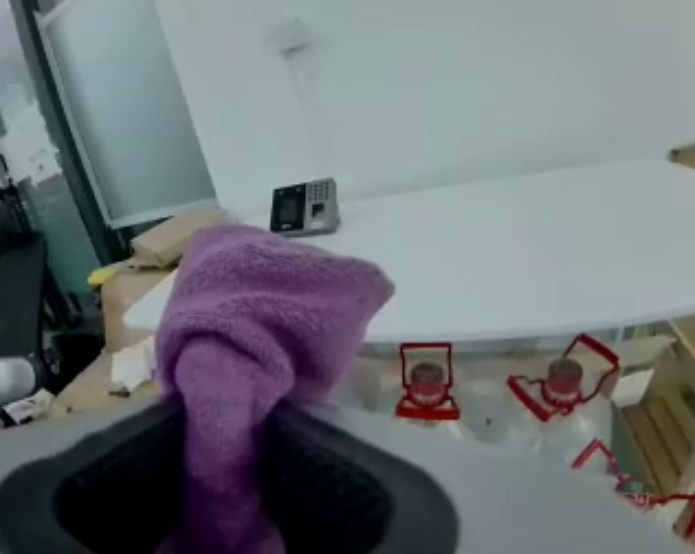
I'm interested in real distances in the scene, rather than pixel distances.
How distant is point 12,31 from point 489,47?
92.29 inches

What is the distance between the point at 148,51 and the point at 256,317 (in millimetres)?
1593

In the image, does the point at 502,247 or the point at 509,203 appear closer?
the point at 502,247

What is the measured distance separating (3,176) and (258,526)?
2.56 meters

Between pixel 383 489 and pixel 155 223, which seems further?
pixel 155 223

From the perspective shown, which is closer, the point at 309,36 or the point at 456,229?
the point at 456,229

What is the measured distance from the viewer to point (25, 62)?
1016mm

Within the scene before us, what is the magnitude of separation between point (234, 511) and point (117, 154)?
69.60 inches

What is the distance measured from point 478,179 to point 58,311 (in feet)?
8.60

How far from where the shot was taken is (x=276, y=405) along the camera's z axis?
9.7 centimetres

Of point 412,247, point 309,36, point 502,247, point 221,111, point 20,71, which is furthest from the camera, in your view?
point 20,71

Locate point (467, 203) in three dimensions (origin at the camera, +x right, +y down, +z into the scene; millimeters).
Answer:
(268, -155, 759)

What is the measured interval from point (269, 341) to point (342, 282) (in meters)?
0.03

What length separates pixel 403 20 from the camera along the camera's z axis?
771 mm

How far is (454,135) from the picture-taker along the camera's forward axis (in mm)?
903

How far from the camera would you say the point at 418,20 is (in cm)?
76.9

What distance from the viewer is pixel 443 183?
966 millimetres

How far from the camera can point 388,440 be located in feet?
0.27

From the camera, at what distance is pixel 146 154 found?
1297 mm

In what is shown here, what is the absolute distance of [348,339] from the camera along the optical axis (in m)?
0.11

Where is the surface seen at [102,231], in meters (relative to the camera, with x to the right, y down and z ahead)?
(-1.293, -0.226, 1.442)

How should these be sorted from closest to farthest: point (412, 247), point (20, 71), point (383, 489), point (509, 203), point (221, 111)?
point (383, 489) → point (412, 247) → point (509, 203) → point (221, 111) → point (20, 71)

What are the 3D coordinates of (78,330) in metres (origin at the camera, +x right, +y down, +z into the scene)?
(-1.857, 0.452, 1.844)
